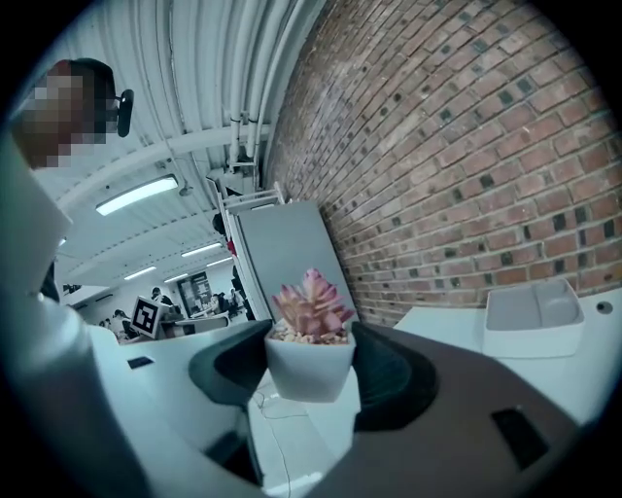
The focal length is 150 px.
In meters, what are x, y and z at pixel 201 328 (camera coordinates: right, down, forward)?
(-0.211, 0.151, 0.218)

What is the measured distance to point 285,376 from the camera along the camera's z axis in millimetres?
76

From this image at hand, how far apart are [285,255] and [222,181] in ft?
5.913

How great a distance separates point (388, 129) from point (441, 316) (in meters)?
0.760

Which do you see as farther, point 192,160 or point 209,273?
point 209,273

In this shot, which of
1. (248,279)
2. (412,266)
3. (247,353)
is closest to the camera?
(247,353)

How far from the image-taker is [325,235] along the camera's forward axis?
36.51 inches

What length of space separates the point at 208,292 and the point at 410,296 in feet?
16.688

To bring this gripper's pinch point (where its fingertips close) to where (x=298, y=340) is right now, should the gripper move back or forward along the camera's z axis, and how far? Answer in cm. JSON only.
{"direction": "back", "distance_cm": 2.9}

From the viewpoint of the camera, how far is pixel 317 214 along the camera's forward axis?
3.076 feet

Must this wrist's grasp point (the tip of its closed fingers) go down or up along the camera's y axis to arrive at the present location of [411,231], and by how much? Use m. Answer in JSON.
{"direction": "up", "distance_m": 0.124}

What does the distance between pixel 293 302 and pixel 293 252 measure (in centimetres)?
73.7

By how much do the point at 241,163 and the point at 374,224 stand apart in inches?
70.18

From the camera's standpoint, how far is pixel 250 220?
2.472ft

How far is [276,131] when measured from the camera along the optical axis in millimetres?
1284

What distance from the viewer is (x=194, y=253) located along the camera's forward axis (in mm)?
3373

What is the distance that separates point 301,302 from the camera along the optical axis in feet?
0.281

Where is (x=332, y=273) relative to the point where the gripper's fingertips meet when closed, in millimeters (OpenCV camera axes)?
(129, 103, 785)

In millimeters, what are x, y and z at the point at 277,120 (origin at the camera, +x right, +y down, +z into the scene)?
(-364, -1311, 1190)

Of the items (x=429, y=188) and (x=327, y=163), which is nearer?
(x=429, y=188)

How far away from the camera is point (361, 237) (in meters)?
0.787

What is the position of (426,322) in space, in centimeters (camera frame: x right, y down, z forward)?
(43.4, 28.4, 44.5)

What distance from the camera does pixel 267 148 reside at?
1.630 m

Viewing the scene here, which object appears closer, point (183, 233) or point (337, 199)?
point (337, 199)

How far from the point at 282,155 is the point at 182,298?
5.025m

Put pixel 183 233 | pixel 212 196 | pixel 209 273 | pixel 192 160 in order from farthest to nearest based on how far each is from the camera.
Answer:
pixel 209 273 → pixel 183 233 → pixel 212 196 → pixel 192 160

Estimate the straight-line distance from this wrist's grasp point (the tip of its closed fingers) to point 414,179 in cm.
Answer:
59.7
